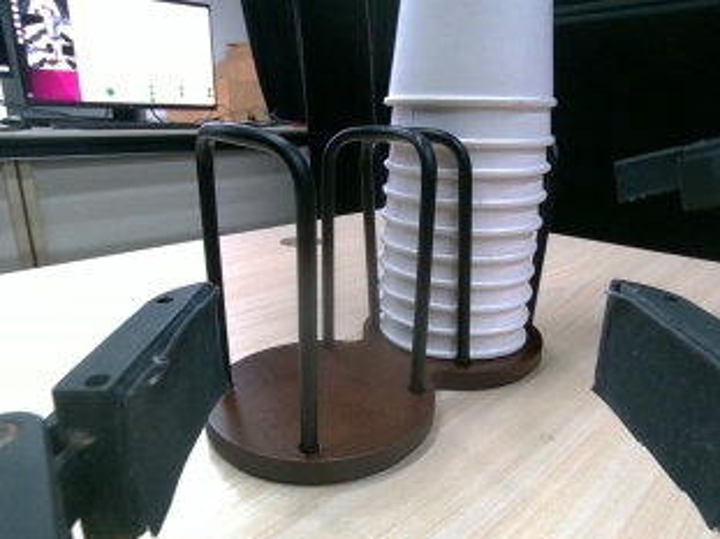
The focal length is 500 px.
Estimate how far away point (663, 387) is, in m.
0.08
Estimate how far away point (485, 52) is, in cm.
22.5
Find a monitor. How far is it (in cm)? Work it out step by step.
Pixel: (116, 54)
Edges: (15, 60), (214, 60)
Size in the image = 214 - 15 = 199 px
Real size ~ 62.0 cm
Depth = focal length * real size / size in the image = 500 * 62.0 / 199 = 155.8 cm
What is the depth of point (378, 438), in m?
0.20
